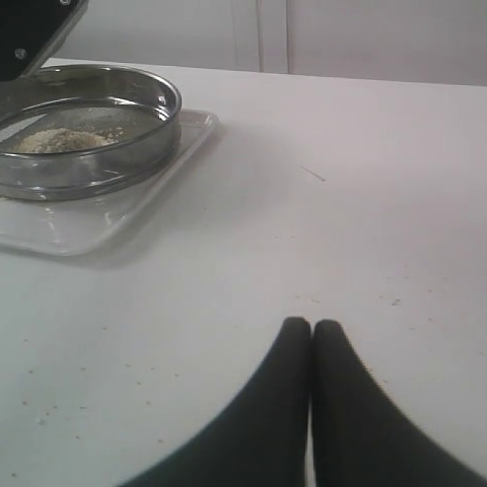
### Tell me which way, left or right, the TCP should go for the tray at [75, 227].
Left.

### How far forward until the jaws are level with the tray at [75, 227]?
About 28.7 cm.

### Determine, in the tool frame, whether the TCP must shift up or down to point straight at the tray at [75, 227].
Down.

